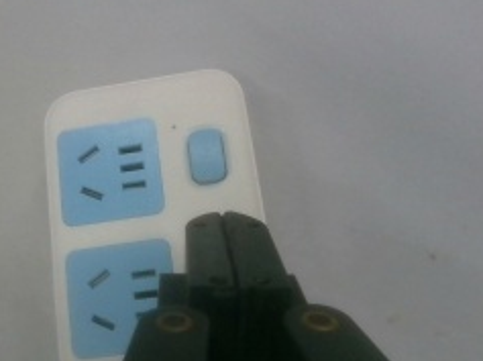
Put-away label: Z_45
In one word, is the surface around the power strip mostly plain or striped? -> Plain
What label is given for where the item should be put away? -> Z_45
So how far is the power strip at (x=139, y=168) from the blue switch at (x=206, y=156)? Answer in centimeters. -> 2.2 centimeters
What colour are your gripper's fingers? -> My gripper's fingers are black.
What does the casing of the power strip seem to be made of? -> It seems to be made of hard plastic.
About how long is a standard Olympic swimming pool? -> About 50 metres
